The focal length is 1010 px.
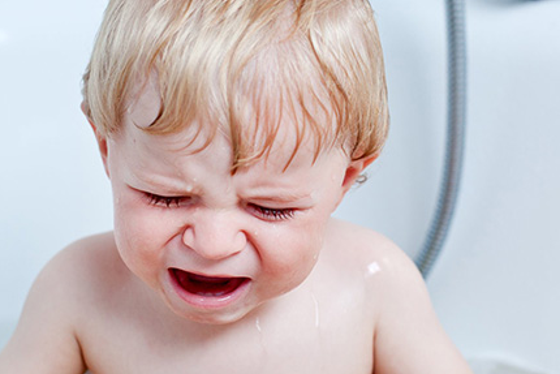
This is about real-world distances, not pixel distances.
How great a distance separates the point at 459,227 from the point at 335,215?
0.16 m

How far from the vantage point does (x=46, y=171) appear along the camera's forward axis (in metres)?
1.17

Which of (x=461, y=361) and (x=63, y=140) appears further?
(x=63, y=140)

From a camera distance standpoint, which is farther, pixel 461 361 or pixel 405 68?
pixel 405 68

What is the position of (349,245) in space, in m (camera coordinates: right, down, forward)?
(0.05, 0.05, 0.79)

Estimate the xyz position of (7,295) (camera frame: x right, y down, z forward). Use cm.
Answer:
(-30, 12, 114)

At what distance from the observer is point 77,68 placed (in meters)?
1.20

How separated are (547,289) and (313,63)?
0.52 m

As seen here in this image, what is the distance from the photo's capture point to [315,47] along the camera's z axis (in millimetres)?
608

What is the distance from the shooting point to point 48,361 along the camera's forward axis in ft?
2.51

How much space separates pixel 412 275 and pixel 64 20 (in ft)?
1.98

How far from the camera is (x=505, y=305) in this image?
1055 millimetres

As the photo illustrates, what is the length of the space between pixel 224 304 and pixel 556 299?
0.48 meters

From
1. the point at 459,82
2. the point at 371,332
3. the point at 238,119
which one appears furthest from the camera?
the point at 459,82

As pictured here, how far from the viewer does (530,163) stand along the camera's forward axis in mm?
1039

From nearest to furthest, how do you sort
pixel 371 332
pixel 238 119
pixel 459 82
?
pixel 238 119
pixel 371 332
pixel 459 82

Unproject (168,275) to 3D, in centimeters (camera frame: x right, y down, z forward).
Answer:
(-7, 6, 64)

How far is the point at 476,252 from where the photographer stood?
3.57 ft

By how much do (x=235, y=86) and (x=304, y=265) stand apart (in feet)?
0.44

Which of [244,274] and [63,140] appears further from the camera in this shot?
[63,140]

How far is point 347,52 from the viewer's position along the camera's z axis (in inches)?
24.7

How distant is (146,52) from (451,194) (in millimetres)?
514

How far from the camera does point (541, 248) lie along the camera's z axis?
1027 mm
